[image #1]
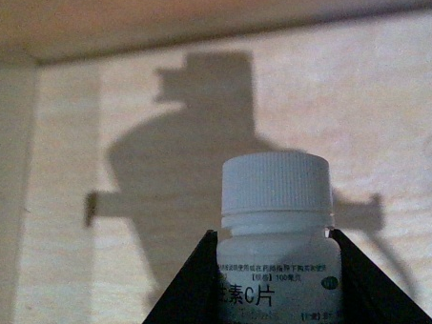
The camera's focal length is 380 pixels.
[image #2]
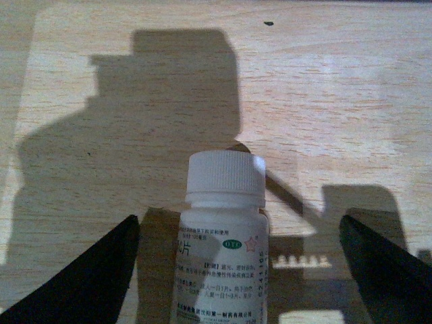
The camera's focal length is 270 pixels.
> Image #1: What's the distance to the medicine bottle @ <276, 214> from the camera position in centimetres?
8.0
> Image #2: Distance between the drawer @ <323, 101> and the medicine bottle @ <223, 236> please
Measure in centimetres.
7.1
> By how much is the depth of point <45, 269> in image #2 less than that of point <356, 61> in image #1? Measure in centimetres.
12.9
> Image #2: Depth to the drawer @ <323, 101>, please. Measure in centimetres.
11.0
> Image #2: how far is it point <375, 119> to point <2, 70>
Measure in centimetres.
16.0
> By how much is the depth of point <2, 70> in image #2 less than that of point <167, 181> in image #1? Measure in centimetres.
11.7
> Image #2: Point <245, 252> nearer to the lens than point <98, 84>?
yes
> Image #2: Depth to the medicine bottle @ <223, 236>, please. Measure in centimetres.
7.6
